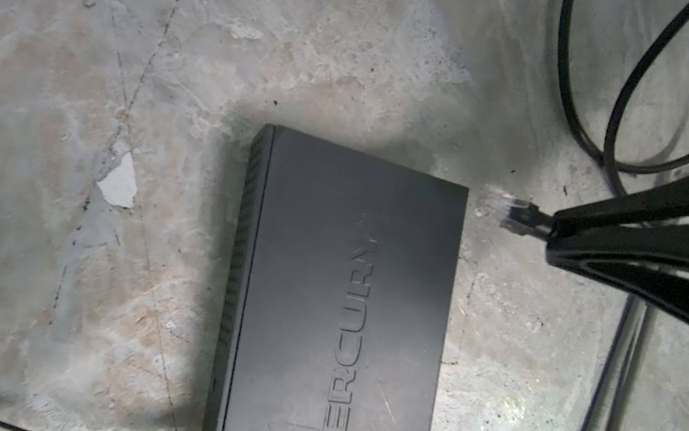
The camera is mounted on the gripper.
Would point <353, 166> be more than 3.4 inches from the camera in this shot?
Yes
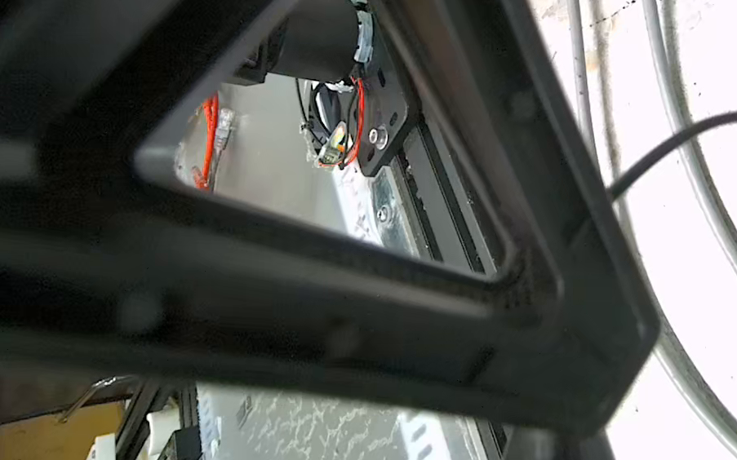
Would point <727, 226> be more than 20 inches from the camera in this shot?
No
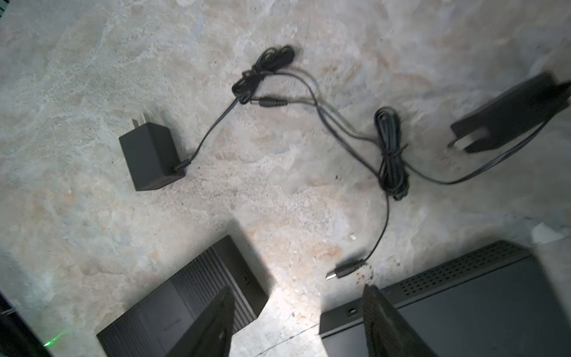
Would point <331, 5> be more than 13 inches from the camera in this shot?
No
